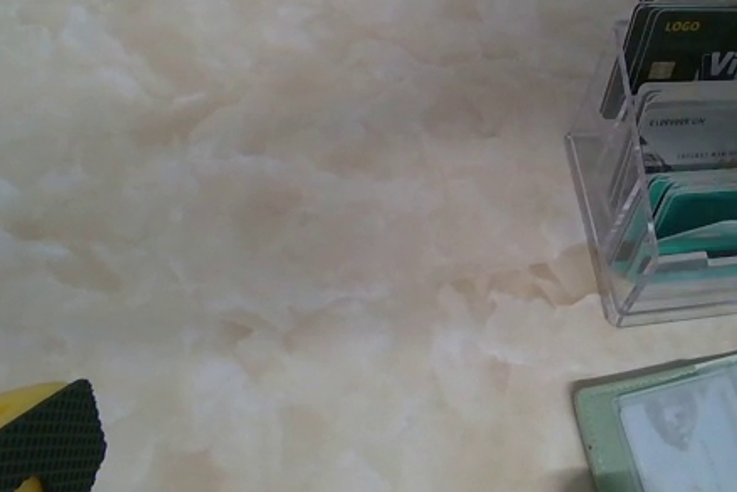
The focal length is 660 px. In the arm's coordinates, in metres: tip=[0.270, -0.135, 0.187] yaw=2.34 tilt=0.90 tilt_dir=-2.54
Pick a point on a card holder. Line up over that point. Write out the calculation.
Card holder: at (682, 437)
Spot straight below the gripper: (328, 459)
Error right in the image: about 0.144 m
Error up in the image: about 0.009 m
Image right, in the arm's axes = (cos(yaw), sin(yaw)) = (cos(2.34), sin(2.34)) = (-0.696, 0.718)
Image up, in the arm's axes = (-sin(yaw), cos(yaw)) = (-0.718, -0.696)
Move = error right * image right + error up * image up = 0.144 * (-0.696, 0.718) + 0.009 * (-0.718, -0.696) = (-0.107, 0.097) m
Target = tip + move = (0.270, -0.135) + (-0.107, 0.097) = (0.163, -0.038) m
Length of the move = sqrt((-0.107)^2 + 0.097^2) = 0.144 m
Lined up already (within 0.02 m)? 0.144 >= 0.02, so no
